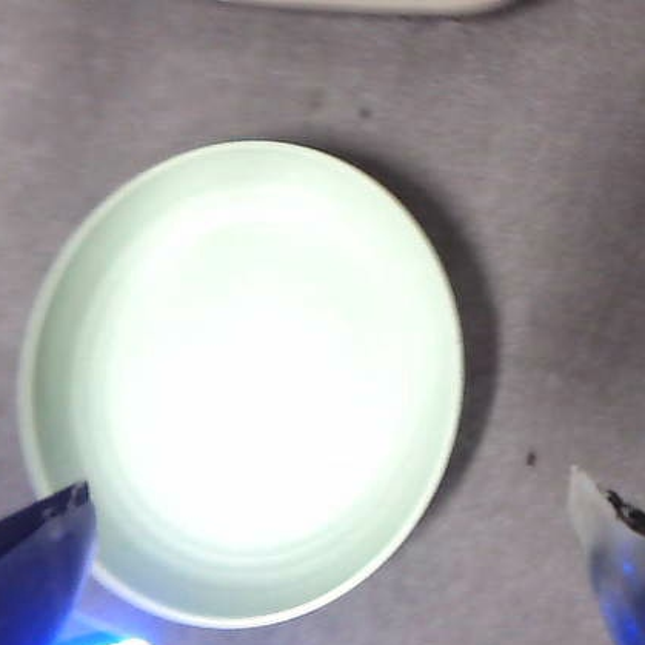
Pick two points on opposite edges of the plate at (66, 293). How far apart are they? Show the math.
Physical size ≈ 20.3 cm
Opposite edges: (113, 194), (375, 570)
Size in pixels = √((375 - 113)² + (570 - 194)²) = 458 px
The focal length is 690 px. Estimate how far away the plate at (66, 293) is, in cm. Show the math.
Distance from the camera = focal length × physical size / size in pixels = 690 × 20.3 / 458 = 30.6 cm
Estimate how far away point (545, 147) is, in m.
0.283
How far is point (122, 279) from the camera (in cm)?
31.8
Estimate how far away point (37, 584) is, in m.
0.095
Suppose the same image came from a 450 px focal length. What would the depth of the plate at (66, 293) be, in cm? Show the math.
Distance from the camera = focal length × physical size / size in pixels = 450 × 20.3 / 458 = 19.9 cm
